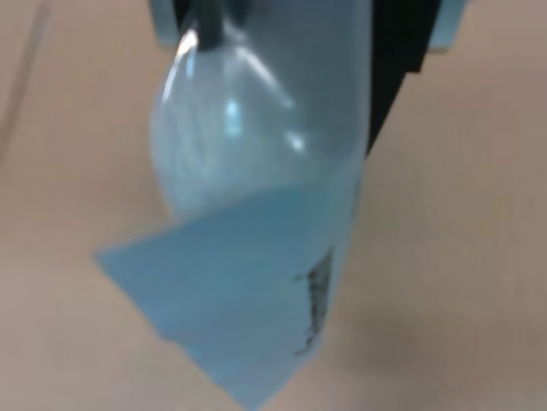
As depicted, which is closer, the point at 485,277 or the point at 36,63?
the point at 485,277

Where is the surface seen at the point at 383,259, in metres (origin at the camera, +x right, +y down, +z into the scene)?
(0.037, 0.019, 0.184)

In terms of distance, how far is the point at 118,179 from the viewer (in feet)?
0.668

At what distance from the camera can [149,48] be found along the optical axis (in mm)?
230

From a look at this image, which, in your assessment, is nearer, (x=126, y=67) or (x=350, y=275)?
(x=350, y=275)

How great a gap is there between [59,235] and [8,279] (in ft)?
0.074

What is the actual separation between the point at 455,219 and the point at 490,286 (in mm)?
26

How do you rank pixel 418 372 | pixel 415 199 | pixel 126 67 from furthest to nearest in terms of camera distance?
pixel 126 67, pixel 415 199, pixel 418 372

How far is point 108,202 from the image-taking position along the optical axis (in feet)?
0.655

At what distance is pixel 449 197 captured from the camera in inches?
7.59

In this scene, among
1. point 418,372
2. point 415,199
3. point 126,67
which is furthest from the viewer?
point 126,67

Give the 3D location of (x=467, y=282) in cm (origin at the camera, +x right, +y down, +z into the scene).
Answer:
(6.4, 2.6, 17.9)

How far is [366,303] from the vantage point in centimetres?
17.8

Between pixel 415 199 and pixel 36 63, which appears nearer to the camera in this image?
pixel 415 199

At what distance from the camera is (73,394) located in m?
0.171

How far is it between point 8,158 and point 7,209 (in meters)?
0.023

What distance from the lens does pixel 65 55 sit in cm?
23.1

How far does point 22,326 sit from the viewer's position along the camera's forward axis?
0.595ft

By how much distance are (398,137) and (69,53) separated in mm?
145

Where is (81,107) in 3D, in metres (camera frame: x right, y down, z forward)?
(-0.080, -0.040, 0.219)

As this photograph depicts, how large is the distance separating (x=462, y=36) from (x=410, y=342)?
0.426 ft

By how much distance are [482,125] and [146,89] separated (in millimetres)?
135

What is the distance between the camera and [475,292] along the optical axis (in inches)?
6.98
